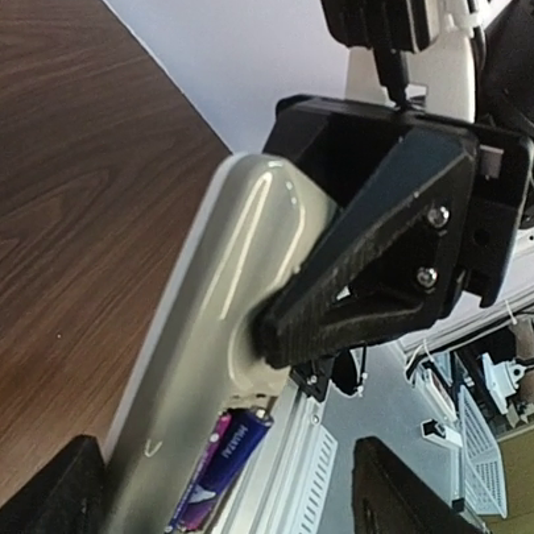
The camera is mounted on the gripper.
[INFO] the battery near <251, 425> left/right from fingers (inches; use signs: + is left): -0.2
[INFO] depth reading for the battery near <251, 425> (inches): 4.1
